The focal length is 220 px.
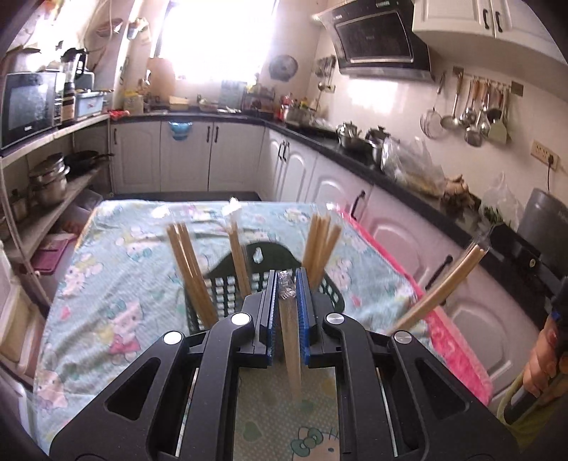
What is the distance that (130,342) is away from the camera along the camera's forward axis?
0.225 metres

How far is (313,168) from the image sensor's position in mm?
1062

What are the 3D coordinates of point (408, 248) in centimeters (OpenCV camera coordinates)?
(37.5, 6.7, 58.2)

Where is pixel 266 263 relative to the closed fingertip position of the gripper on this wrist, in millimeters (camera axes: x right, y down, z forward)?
(-20, 9, 126)

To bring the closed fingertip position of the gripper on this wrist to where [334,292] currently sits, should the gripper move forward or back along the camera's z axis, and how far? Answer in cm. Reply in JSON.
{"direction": "forward", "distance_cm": 12.6}

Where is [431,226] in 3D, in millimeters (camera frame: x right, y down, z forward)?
(405, 0, 504)

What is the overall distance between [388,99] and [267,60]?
134.0 centimetres

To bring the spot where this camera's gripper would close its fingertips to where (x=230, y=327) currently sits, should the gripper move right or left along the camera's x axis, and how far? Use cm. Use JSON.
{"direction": "left", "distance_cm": 1.9}

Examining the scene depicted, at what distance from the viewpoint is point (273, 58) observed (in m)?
1.743

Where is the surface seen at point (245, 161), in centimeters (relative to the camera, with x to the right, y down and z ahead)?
(-31.8, -53.2, 173.8)

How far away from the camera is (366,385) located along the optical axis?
0.046 meters

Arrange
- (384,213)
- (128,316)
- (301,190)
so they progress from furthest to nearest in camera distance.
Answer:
(301,190), (384,213), (128,316)

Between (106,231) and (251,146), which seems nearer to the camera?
(106,231)

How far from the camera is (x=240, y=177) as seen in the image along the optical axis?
5.911 ft

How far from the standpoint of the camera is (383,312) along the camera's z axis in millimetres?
356

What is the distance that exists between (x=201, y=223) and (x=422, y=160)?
27.99 inches

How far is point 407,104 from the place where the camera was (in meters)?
1.027

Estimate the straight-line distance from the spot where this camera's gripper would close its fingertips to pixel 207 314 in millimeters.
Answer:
146

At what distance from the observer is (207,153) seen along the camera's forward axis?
157.3 cm

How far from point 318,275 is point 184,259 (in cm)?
16.5

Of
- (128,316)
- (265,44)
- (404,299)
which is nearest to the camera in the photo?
(128,316)

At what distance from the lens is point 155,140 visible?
4.407 ft

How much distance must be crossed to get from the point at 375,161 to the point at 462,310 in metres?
0.639

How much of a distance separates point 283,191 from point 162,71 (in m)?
1.675

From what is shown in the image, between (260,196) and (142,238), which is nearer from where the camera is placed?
(142,238)

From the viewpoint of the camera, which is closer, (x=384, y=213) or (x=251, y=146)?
(x=384, y=213)

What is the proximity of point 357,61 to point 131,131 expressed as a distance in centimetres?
174.5
